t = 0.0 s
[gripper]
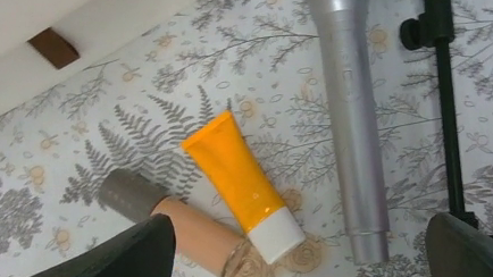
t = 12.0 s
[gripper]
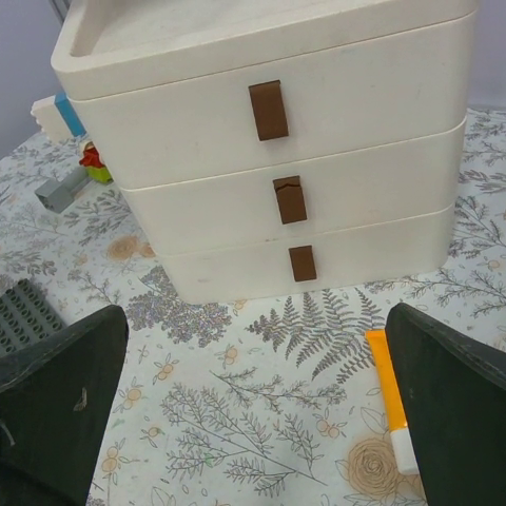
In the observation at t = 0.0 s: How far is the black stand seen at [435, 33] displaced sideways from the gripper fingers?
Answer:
right by 3.5 in
